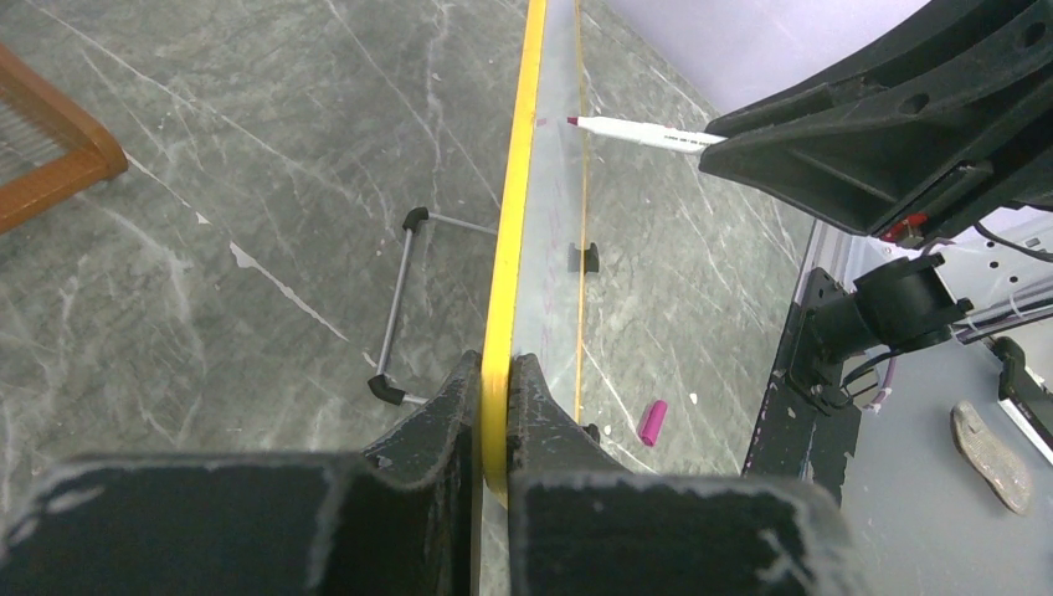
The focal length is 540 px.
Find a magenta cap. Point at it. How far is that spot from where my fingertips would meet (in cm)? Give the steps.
Where the fingertips would meet: pixel (503, 364), depth ≈ 14.9 cm
Magenta cap: pixel (656, 415), depth ≈ 45.6 cm
Forward = object depth − fingertip depth = 45.6 − 14.9 = 30.7 cm
Right of the fingertips ≈ 11.8 cm
Down from the fingertips ≈ 8.0 cm
Total distance = √(forward² + right² + down²) = √(30.7² + 11.8² + 8.0²) = 33.8 cm
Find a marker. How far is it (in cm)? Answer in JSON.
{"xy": [652, 135], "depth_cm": 23.9}
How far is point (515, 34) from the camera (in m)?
0.596
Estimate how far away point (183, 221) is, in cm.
34.4
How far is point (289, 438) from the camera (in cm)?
32.2
